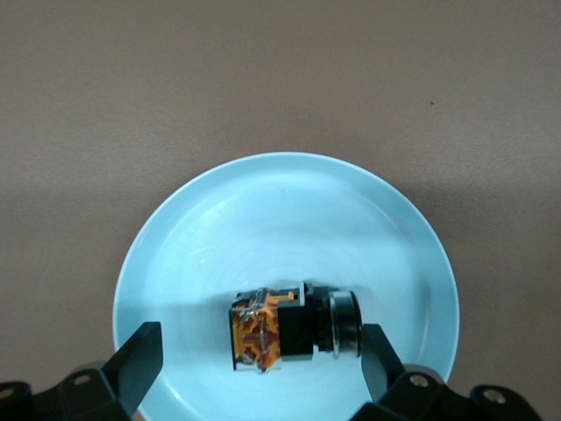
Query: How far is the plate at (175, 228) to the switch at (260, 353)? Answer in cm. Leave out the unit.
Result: 7.9
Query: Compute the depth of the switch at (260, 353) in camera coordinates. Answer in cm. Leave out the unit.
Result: 17.1
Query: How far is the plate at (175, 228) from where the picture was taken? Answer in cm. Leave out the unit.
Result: 18.4
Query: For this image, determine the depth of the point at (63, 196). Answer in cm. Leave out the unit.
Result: 19.2
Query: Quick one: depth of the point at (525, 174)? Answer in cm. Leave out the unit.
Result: 19.8
